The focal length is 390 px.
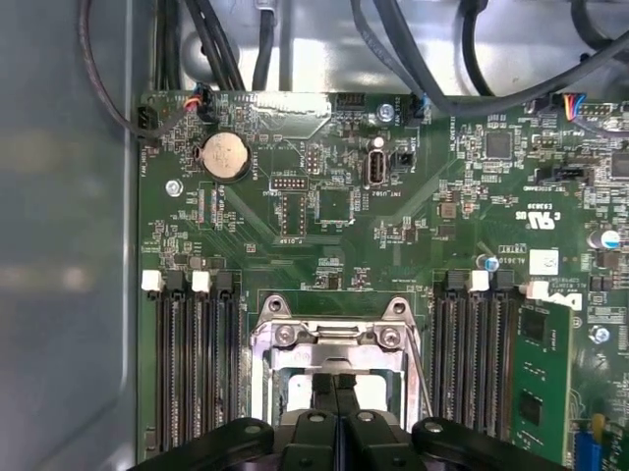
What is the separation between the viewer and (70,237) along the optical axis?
0.430ft

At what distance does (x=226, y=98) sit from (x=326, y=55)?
0.05 m

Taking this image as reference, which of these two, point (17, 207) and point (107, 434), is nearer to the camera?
point (17, 207)

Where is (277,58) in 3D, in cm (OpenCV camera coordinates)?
(-1.7, -8.9, 19.0)

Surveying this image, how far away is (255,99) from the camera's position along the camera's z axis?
17.5cm

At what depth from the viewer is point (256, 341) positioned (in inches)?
6.84

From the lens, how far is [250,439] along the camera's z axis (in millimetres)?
101

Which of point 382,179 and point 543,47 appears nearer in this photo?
point 382,179

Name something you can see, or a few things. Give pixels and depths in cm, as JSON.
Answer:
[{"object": "green memory card", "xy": [539, 379], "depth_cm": 15.5}]

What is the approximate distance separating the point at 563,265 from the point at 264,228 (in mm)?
137

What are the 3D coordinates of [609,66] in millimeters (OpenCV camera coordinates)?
(144, -84, 187)

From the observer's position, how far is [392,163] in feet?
0.56

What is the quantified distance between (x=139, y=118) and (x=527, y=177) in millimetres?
174

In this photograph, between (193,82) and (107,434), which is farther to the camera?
(193,82)

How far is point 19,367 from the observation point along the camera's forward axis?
0.356ft

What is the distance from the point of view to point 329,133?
17.5 cm

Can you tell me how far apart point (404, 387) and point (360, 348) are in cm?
2.7

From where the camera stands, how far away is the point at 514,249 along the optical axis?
0.18m
